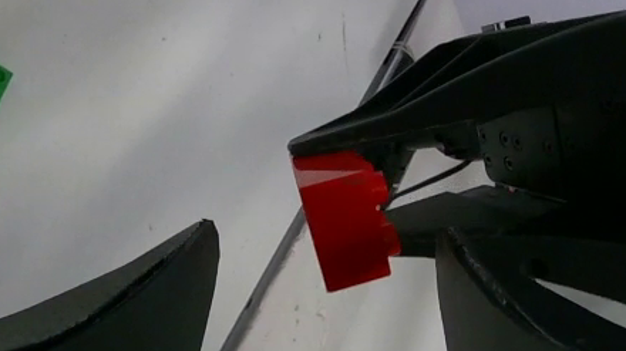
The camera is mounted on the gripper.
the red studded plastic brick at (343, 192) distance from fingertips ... 13 mm
